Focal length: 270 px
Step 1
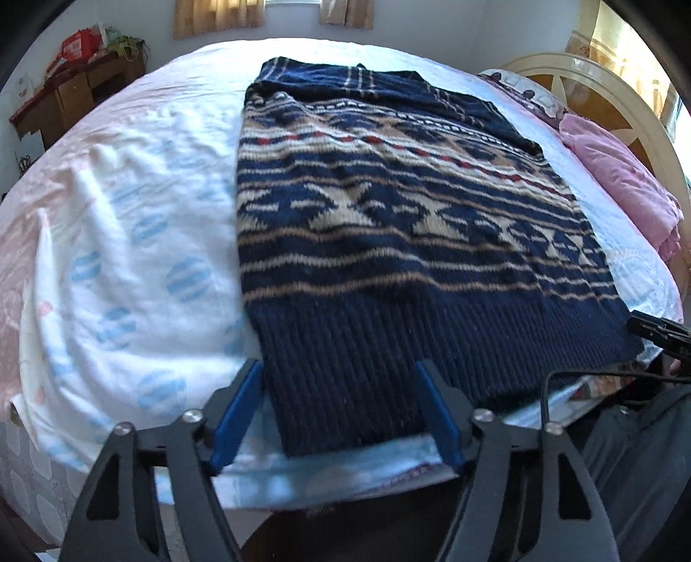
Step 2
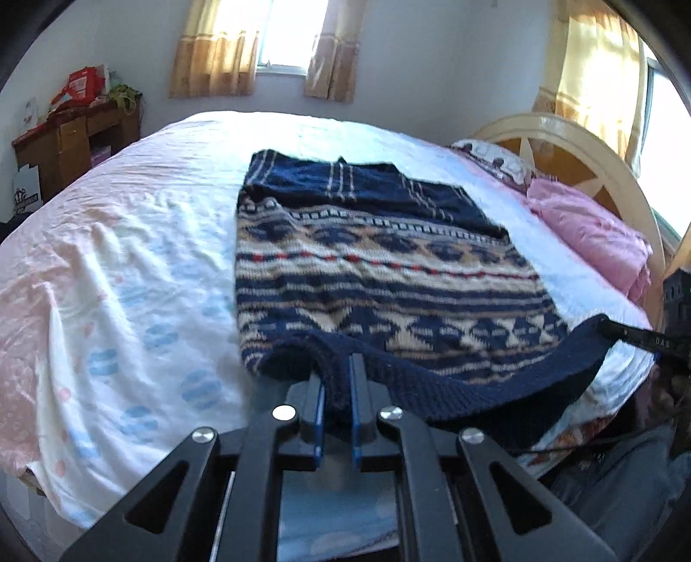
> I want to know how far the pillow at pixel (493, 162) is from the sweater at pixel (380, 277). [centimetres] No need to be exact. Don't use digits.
One hundred twenty-nine centimetres.
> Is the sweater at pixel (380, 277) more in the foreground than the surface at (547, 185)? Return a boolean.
True
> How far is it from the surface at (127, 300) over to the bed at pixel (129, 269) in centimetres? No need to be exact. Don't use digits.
Five centimetres.
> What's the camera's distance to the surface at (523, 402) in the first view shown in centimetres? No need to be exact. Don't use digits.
Twelve centimetres.
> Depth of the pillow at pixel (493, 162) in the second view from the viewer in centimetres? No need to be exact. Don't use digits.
One hundred seven centimetres.
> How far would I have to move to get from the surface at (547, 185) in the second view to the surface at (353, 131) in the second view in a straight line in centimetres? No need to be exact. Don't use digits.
Eighty-one centimetres.
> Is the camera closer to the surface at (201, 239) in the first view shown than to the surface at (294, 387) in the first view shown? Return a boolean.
False
